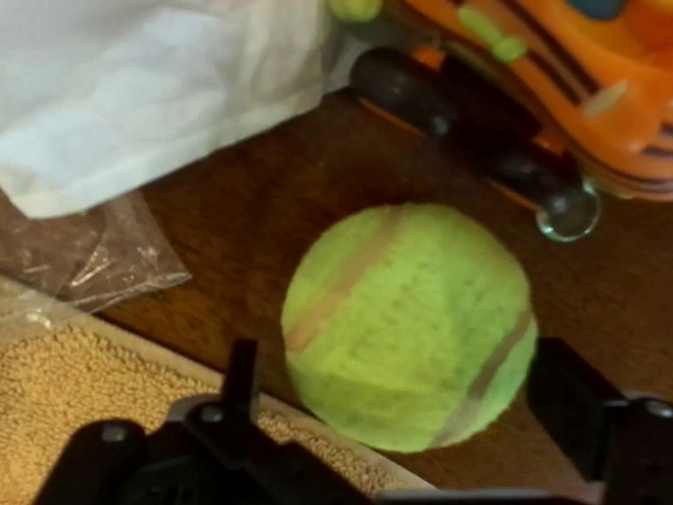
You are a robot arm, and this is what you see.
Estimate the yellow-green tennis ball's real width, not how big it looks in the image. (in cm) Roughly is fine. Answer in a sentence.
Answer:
Side to side, the width of the yellow-green tennis ball is about 6 cm.
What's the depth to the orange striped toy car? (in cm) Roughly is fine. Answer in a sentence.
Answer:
The orange striped toy car sits 11 cm from the camera.
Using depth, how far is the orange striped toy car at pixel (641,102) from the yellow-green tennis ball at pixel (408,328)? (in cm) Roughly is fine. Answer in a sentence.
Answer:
From the orange striped toy car to the yellow-green tennis ball it is 6 cm.
